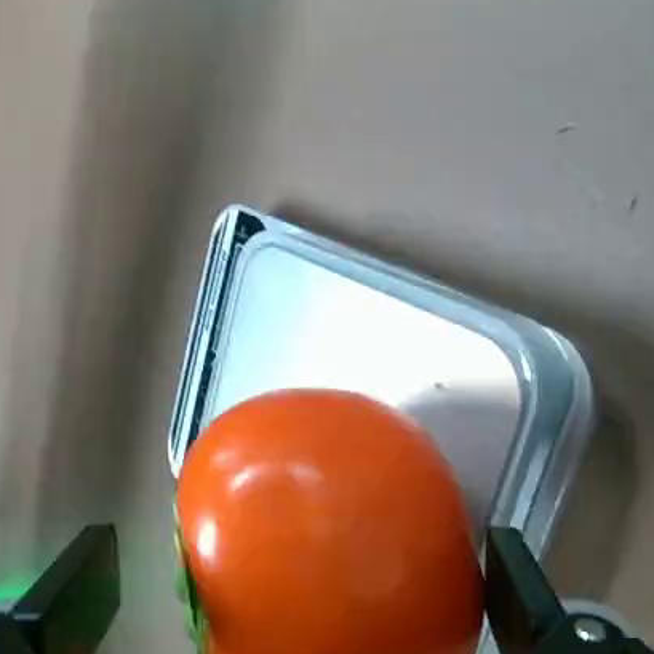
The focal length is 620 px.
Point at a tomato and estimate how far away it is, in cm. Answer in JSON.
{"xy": [325, 518], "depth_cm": 12.4}
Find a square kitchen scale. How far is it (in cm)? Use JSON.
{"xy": [296, 311], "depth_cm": 22.6}
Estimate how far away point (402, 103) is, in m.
0.243
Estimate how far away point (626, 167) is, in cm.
17.8
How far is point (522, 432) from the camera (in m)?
0.157
